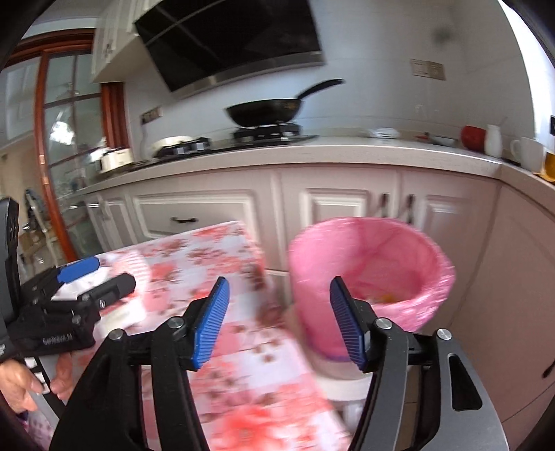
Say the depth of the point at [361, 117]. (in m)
0.838m

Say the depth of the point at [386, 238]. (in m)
0.368m

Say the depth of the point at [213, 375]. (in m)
0.203m

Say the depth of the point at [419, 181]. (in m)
0.398m

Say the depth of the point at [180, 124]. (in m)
1.162m

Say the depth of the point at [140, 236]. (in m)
0.884m

